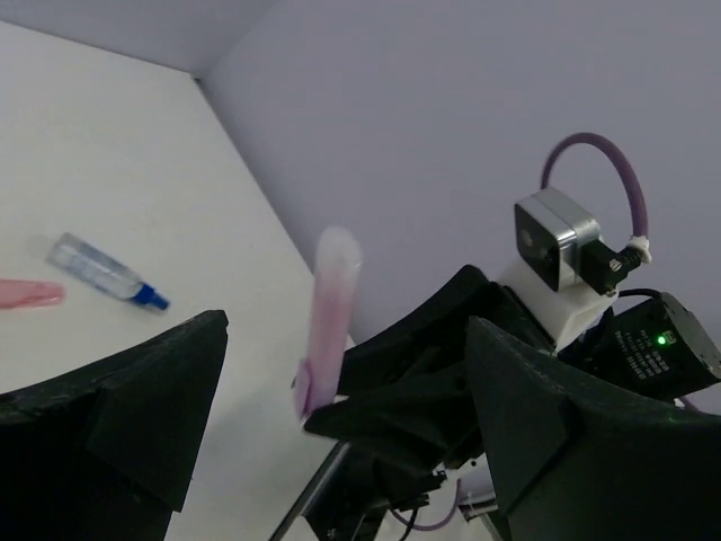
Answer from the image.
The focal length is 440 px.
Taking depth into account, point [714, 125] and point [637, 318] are five hundred sixty-three millimetres apart.
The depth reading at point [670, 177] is six hundred fifty-four millimetres.
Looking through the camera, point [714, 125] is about six hundred twenty-two millimetres away.
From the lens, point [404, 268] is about eight hundred thirty-one millimetres away.
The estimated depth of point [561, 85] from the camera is six hundred seventy-seven millimetres.
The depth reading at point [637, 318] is two hundred forty-seven millimetres.
